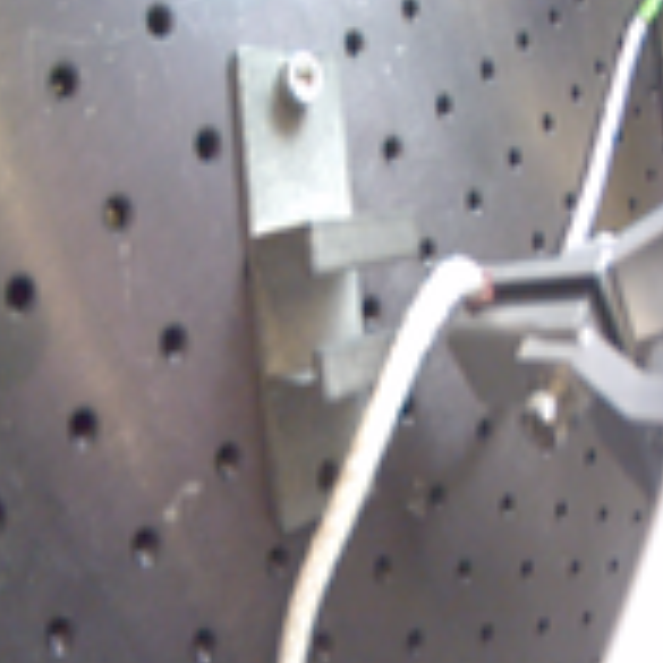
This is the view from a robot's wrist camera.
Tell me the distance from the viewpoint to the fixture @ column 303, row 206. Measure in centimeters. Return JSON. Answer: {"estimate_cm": 14.1}
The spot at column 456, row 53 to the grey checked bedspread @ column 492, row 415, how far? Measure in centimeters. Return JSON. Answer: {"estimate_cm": null}
